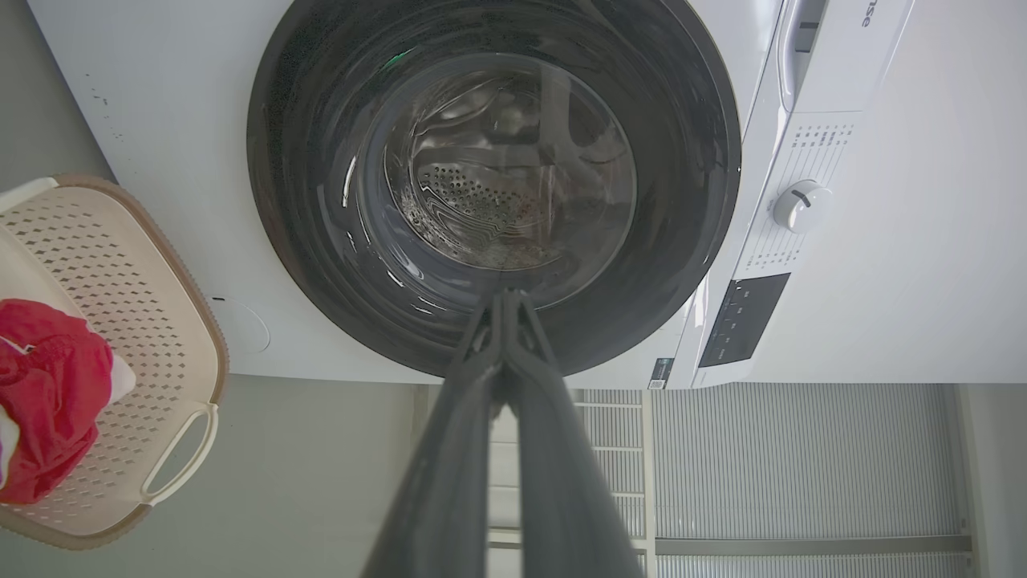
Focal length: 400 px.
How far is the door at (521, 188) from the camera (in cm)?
40.4
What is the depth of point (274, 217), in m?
0.427
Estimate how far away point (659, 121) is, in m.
0.363
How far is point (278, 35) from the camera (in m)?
0.328
